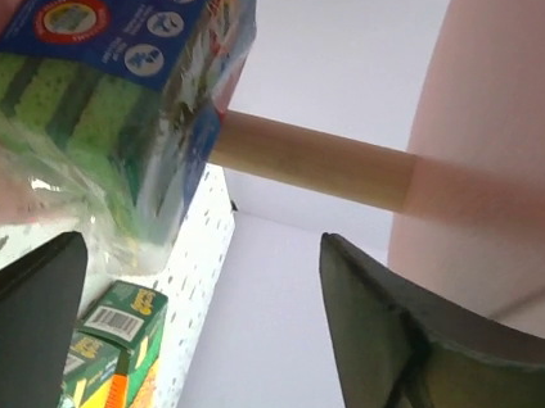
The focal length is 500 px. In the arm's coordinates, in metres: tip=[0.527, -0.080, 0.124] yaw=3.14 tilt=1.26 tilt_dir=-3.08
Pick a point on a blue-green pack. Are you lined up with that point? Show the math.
Blue-green pack: at (117, 66)
Where the gripper would land if lowered straight down: (112, 218)
Gap right in the image ≈ 0.028 m
Gap up in the image ≈ 0.036 m
Image right, in the arm's axes = (cos(yaw), sin(yaw)) = (cos(3.14), sin(3.14)) = (-1.000, 0.002)
Image up, in the arm's axes = (-sin(yaw), cos(yaw)) = (-0.002, -1.000)
Move = gap right × image right + gap up × image up = 0.028 × (-1.000, 0.002) + 0.036 × (-0.002, -1.000) = (-0.028, -0.036) m
Goal = tip + move = (0.527, -0.080) + (-0.028, -0.036) = (0.499, -0.116) m
Distance to move = √((-0.028)² + (-0.036)²) = 0.046 m
Lined up (within 0.02 m)? 0.046 ≥ 0.02, so no
